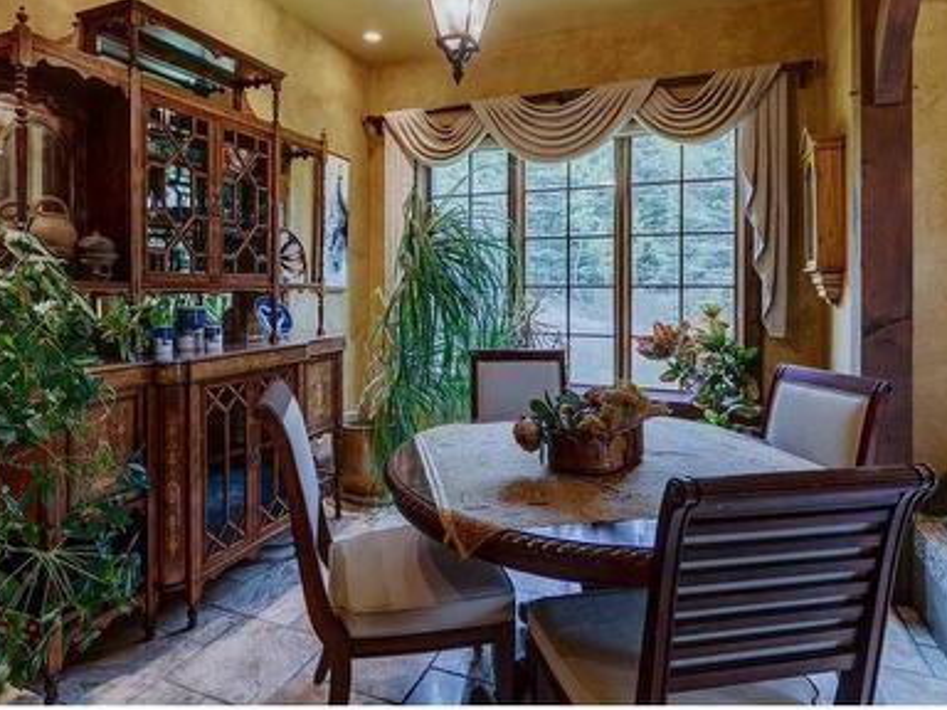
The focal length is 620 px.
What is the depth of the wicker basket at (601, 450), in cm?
167.8
